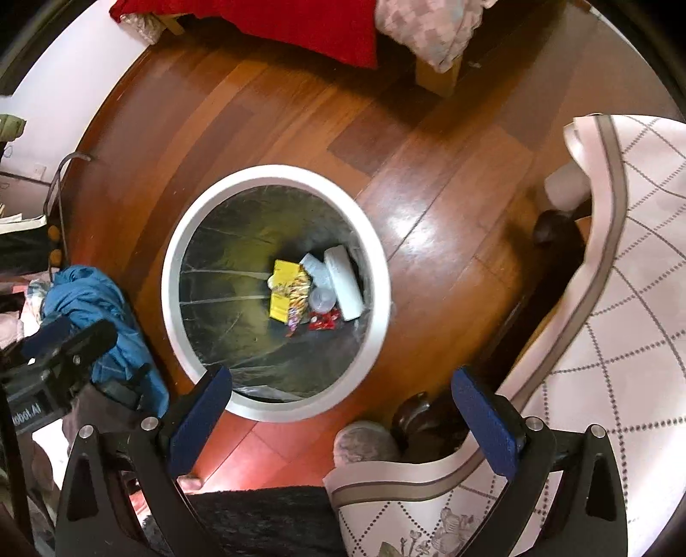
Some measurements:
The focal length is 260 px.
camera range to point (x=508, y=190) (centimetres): 41.4
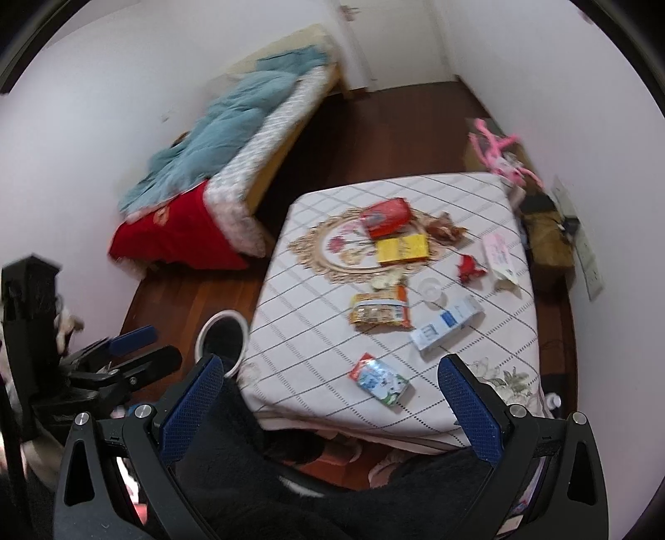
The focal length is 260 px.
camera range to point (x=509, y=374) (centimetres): 30.0
